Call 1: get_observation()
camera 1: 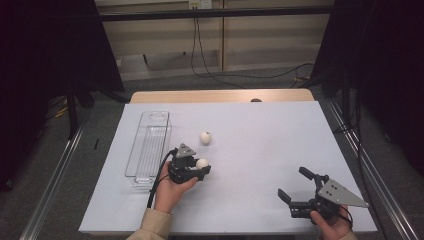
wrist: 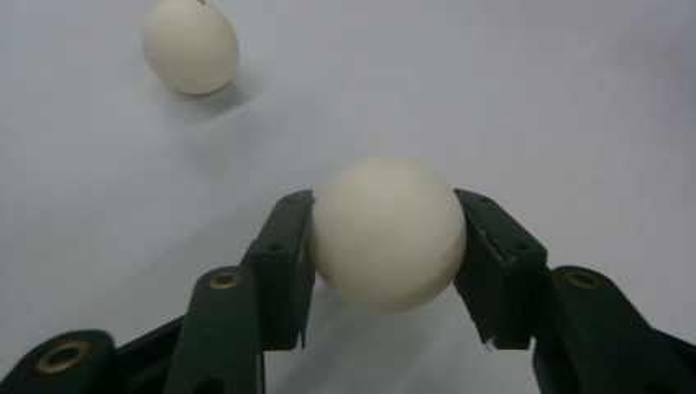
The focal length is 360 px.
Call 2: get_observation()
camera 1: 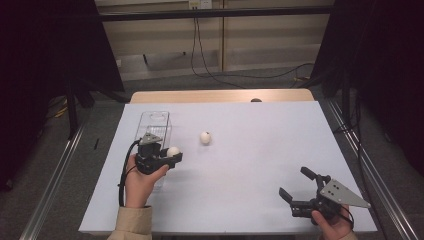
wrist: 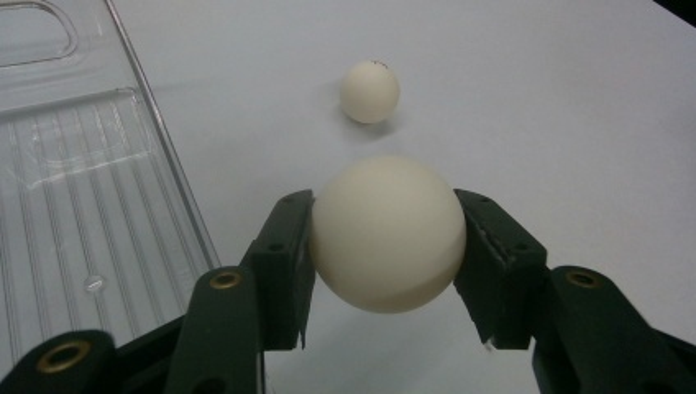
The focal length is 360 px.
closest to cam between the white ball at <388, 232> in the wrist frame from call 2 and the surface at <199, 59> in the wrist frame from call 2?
The white ball at <388, 232> in the wrist frame from call 2.
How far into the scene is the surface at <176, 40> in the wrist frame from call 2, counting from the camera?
~0.252 meters.
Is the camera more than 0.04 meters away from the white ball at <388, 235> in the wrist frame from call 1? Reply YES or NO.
YES.
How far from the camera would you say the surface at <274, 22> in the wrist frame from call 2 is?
~0.284 meters.
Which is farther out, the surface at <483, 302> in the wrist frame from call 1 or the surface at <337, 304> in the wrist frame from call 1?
The surface at <337, 304> in the wrist frame from call 1.
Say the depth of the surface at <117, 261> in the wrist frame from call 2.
~0.167 meters.
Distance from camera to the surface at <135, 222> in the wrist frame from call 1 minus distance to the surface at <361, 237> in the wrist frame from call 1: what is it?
~0.063 meters.
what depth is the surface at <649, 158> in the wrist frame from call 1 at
~0.197 meters.
